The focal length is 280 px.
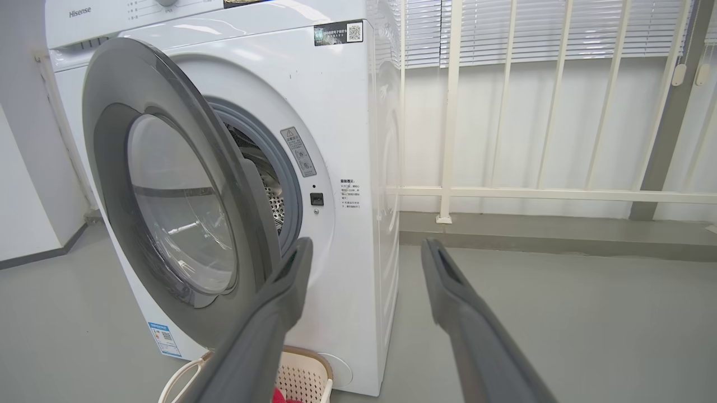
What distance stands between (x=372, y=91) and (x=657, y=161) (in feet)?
4.55

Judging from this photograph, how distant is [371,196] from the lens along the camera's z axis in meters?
0.42

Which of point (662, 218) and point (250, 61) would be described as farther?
point (662, 218)

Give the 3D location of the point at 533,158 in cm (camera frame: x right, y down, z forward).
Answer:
(78.0, -18.4, 119.3)

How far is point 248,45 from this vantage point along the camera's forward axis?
15.24 inches

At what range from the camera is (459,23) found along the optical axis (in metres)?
0.99

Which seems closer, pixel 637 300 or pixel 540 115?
pixel 637 300

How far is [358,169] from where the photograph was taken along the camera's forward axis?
16.00 inches

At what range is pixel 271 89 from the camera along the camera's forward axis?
40.6 centimetres

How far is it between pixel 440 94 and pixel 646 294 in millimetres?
994

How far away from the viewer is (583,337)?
27.14 inches

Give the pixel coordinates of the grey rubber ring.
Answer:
(291, 178)

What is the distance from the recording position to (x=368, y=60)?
360 mm

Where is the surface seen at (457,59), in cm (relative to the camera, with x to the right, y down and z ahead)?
(37.9, -52.3, 101.0)

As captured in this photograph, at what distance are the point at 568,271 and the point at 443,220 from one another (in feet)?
1.60

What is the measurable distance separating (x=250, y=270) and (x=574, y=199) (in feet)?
4.42

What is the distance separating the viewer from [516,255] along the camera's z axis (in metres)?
1.11

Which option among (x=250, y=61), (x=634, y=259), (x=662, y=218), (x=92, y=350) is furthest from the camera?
(x=662, y=218)
